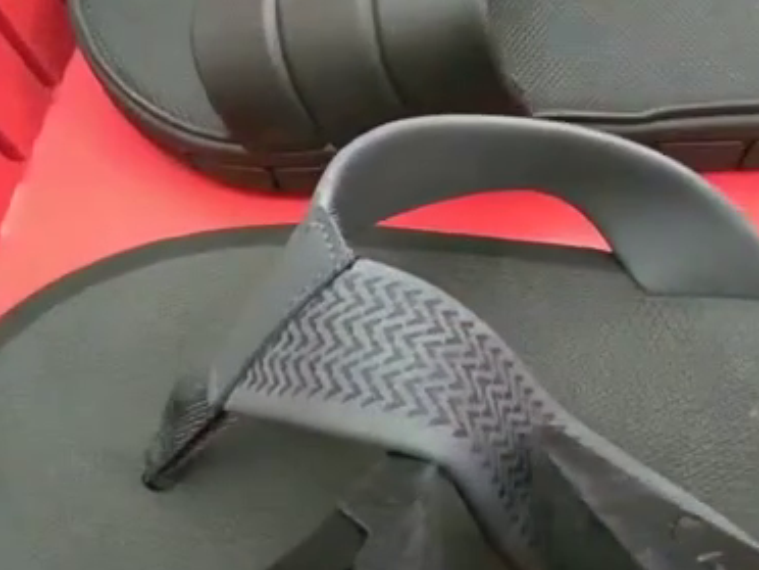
- If the black thong slide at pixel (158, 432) swapped spots with whatever lies at the centre of the frame, would the black thong slide head left or right?
- Right.
- To get closer to the black thong slide, which way should the gripper slide sideways in the camera's view, right or left?
- Left.
